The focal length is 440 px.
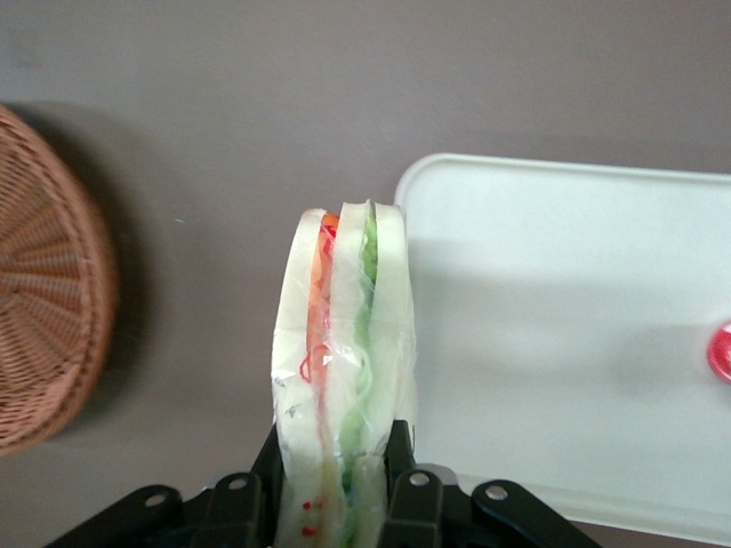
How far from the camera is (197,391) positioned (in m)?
0.374

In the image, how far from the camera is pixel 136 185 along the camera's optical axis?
348 millimetres

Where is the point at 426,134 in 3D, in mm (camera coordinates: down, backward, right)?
(-104, -314, 41)

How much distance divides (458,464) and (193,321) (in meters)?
0.243

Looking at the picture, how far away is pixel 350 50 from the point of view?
1.020ft

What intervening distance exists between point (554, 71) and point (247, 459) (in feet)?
1.253

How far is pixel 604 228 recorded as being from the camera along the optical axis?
305 millimetres

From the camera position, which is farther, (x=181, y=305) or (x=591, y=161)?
(x=181, y=305)

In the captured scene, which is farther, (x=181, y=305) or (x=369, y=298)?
(x=181, y=305)

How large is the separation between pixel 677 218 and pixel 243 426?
0.364m

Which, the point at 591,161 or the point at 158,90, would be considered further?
the point at 158,90

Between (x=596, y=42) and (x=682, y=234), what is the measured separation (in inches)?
5.55

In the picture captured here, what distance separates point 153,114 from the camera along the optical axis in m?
0.337

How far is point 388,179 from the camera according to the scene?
0.323 metres

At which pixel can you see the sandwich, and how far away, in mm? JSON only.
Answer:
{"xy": [343, 377], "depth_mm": 147}

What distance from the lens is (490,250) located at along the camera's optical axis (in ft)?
1.042

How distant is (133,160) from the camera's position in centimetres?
34.6

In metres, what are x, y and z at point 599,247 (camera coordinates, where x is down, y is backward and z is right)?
(-0.023, -0.308, 0.161)
